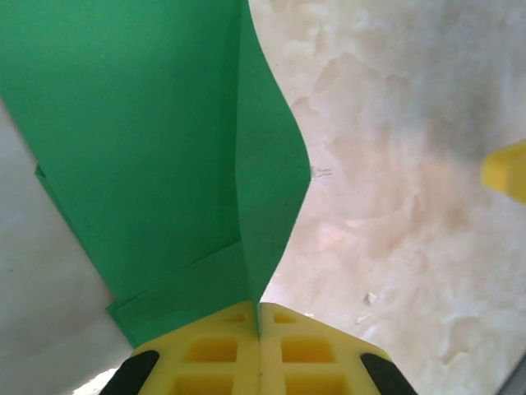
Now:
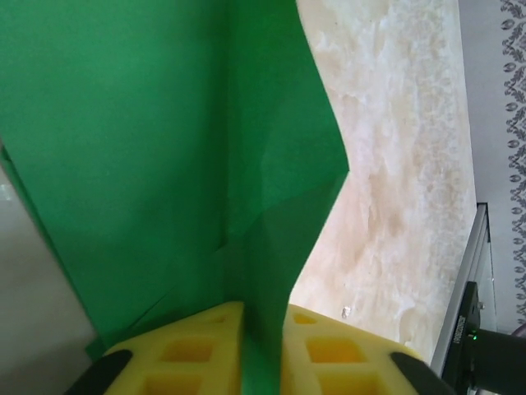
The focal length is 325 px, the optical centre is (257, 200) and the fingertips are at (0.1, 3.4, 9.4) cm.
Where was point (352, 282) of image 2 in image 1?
[382, 270]
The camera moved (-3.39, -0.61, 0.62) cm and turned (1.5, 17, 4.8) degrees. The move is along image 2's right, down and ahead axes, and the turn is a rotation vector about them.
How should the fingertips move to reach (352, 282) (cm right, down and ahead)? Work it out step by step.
In image 1: (382, 270)
Lens distortion: small
Corrected for the turn = (382, 270) rotated by (-1.5, -17, -4.8) degrees = (286, 268)
Parallax in x = 286 - 352 = -66 px
Pixels from centre = 286 - 257 = 29 px
Depth = (focal length × move right - pixels from centre × move ahead) / parallax = (325 × (-3.39) - 29 × 0.62) / (-66) = (-1101.75 - 17.98) / (-66) = -1119.73 / (-66) = 17.0 cm
Right of the camera = (x - centre x) × depth / focal length = (352 - 257) × 17.0 / 325 = 5.0 cm
Down from the camera = (y - centre y) × depth / focal length = (282 - 200) × 17.0 / 325 = 4.3 cm
Offset = (right, down, depth) - fingertips = (5.0, 4.3, 17.0) - (0.1, 3.4, 9.4) = (4.9, 0.9, 7.6) cm
Between the fingers? no
